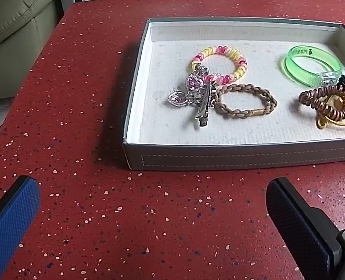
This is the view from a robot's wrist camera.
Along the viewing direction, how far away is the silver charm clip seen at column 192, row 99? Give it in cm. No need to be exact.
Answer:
about 27 cm
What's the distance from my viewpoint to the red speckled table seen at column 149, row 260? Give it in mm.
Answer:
about 178 mm
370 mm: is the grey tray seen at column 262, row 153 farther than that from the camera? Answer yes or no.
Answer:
no
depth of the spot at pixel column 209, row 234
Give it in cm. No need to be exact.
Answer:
about 19 cm
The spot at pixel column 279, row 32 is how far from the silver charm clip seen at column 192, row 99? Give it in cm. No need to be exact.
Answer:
about 18 cm
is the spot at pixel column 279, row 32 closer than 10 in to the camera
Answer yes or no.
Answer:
no
